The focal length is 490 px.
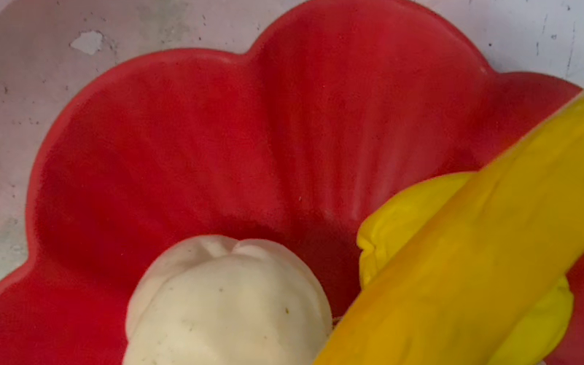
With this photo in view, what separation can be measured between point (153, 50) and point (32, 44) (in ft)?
0.155

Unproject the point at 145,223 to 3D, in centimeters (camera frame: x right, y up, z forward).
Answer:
(-5.0, -1.5, 17.4)

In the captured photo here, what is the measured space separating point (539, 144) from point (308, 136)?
0.102 metres

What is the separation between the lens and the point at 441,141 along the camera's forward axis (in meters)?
0.195

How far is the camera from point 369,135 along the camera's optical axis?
197mm

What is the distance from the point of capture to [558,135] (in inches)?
4.04

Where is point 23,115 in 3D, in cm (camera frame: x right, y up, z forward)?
(-10.6, 2.2, 21.1)

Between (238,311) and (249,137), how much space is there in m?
0.071

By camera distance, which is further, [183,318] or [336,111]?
[336,111]

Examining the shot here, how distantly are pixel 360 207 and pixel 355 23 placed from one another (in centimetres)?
6.4

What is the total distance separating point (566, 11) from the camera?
0.860 ft

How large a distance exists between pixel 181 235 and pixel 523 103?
0.132 metres

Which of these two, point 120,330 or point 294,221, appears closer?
point 120,330

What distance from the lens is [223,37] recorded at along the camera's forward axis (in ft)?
0.762

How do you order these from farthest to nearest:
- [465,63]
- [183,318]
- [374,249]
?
[465,63], [374,249], [183,318]

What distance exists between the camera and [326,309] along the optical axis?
139 mm

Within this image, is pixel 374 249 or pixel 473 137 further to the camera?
pixel 473 137

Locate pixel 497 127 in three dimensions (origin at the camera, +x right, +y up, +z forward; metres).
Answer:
(0.077, 0.017, 0.188)

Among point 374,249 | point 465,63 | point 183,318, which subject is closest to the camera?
point 183,318

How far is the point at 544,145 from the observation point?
0.101 m

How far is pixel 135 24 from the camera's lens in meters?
0.229

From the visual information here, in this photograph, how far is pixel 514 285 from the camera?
89 millimetres
